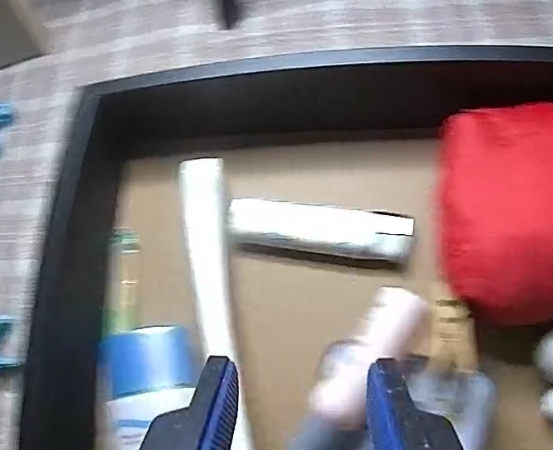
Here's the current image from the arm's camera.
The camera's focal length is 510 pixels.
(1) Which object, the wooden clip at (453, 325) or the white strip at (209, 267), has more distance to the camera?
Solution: the white strip
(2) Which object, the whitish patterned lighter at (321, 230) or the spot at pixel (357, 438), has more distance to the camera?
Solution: the whitish patterned lighter at (321, 230)
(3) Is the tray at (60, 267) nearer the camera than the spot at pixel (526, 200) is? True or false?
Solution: false
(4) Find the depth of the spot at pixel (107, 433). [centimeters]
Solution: 21.9 centimeters
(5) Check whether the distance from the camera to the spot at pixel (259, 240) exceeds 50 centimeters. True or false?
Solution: false
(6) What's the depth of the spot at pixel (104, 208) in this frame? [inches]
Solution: 9.7 inches
